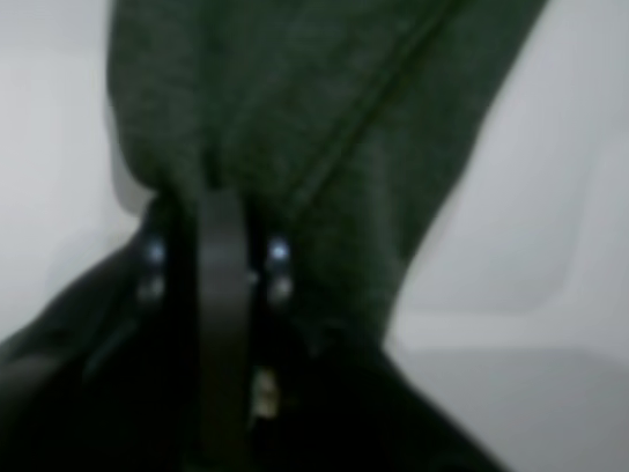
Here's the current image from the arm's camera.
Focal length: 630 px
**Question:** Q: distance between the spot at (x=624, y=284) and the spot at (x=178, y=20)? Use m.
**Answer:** Roughly 0.103 m.

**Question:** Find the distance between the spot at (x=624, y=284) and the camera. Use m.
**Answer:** Roughly 0.140 m.

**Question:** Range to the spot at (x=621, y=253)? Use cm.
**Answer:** Roughly 14.0 cm.

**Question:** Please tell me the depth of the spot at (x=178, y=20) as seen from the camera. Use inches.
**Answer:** Roughly 4.5 in.

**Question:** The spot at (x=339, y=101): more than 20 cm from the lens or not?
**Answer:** No.

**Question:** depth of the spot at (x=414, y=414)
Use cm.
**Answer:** Roughly 7.3 cm.

